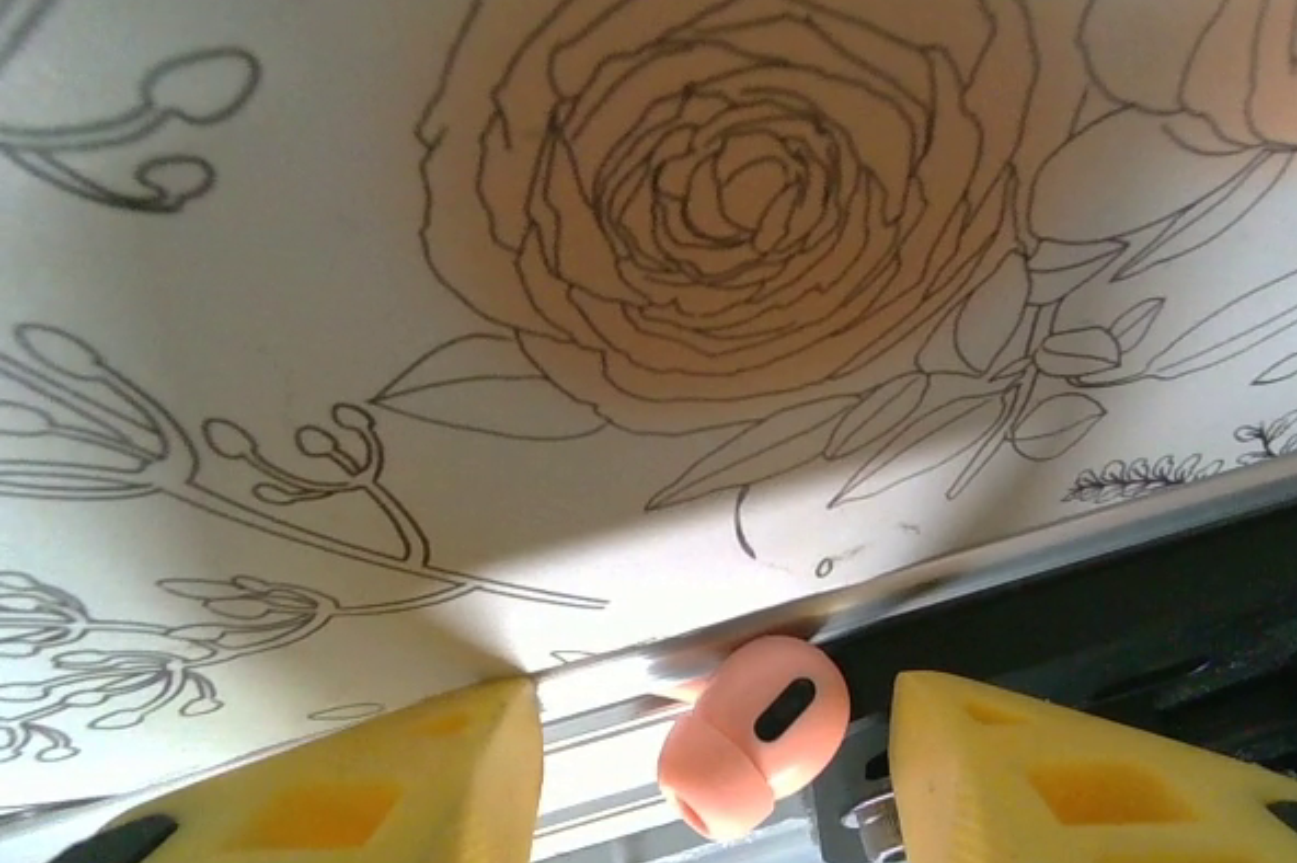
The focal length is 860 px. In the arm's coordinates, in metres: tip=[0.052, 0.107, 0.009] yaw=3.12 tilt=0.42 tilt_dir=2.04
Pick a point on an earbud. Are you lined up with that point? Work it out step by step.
Earbud: at (767, 726)
Spot straight below the gripper: (718, 713)
Offset right in the picture ~ 0.005 m
Offset up in the picture ~ 0.003 m
Picture right, in the arm's axes = (cos(yaw), sin(yaw)) = (cos(3.12), sin(3.12)) = (-1.000, 0.022)
Picture up, in the arm's axes = (-sin(yaw), cos(yaw)) = (-0.022, -1.000)
Move = offset right * picture right + offset up * picture up = 0.005 * (-1.000, 0.022) + 0.003 * (-0.022, -1.000) = (-0.005, -0.003) m
Goal = tip + move = (0.052, 0.107) + (-0.005, -0.003) = (0.047, 0.104) m
Length of the move = sqrt((-0.005)**2 + (-0.003)**2) = 0.006 m
Lined up (within 0.02 m)? 0.006 < 0.02, so yes
